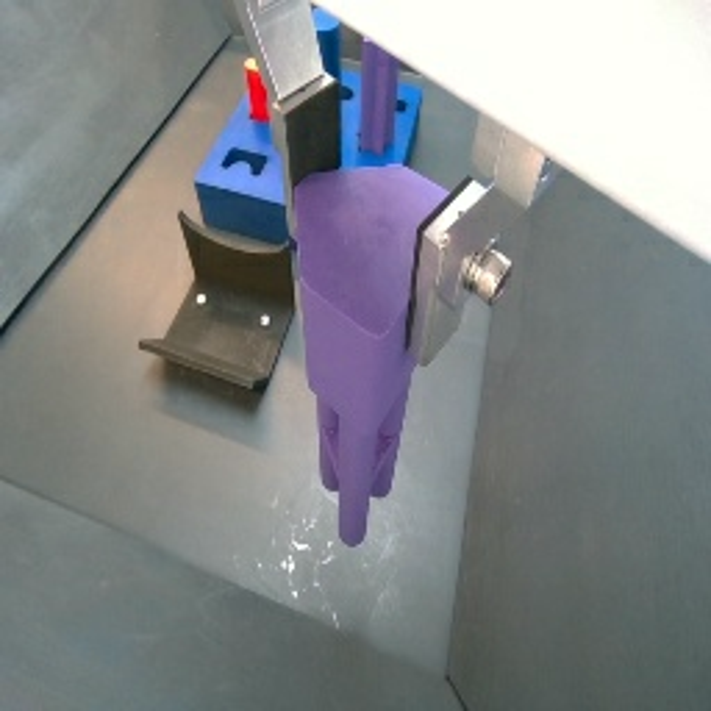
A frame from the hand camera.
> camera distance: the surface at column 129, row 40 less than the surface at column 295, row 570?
No.
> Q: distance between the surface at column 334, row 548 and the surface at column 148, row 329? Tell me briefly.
My estimate is 26.9 centimeters.
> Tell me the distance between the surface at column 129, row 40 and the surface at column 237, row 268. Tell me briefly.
The distance is about 37.0 centimeters.
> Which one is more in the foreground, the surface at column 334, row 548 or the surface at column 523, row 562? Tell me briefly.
The surface at column 523, row 562 is nearer the lens.
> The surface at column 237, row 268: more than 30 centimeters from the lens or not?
Yes.
